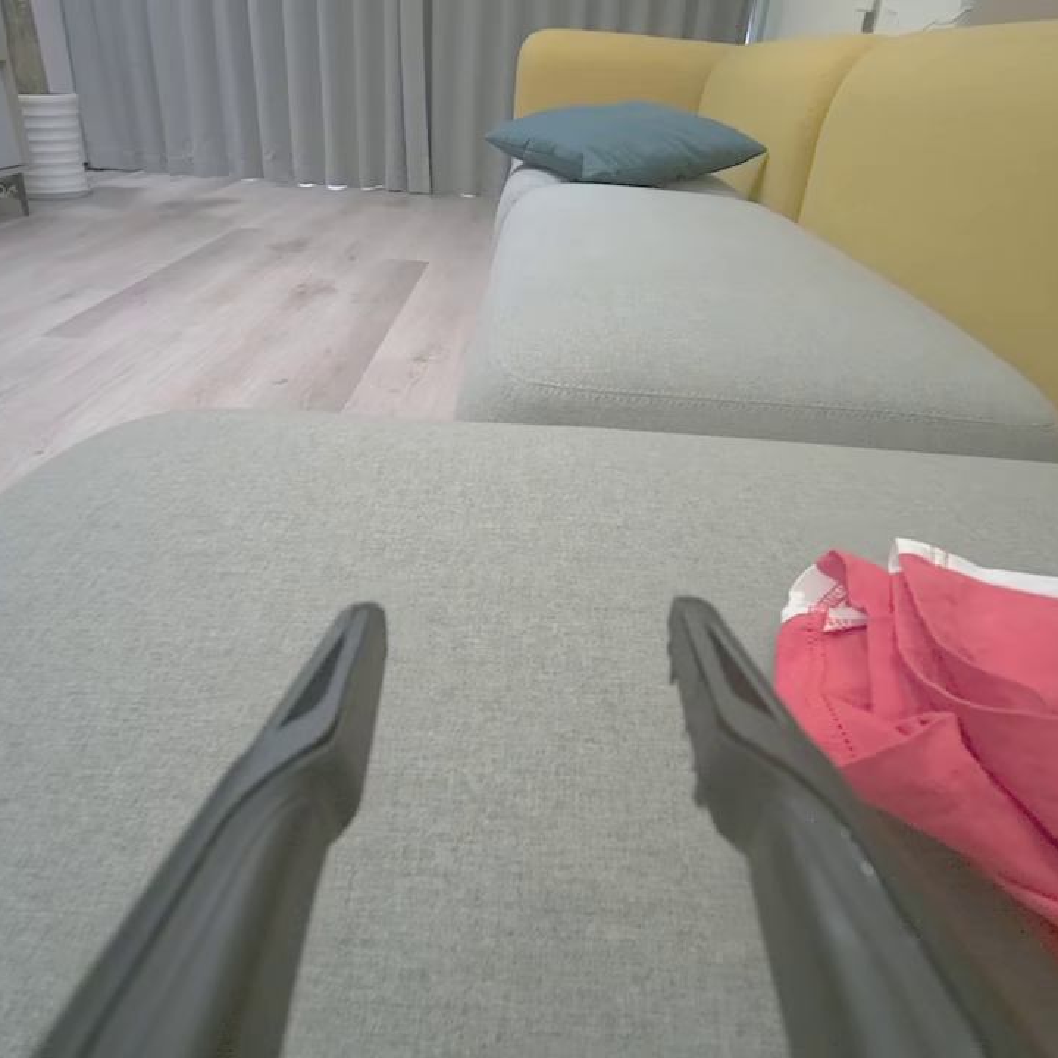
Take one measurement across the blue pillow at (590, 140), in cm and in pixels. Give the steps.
Physical size ≈ 65.4 cm
Opposite edges: (488, 134), (764, 151)
Size in the image = √((764 − 488)² + (151 − 134)²) = 277 px
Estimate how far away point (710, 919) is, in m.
0.189
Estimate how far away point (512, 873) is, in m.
0.196
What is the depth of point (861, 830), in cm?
6.9
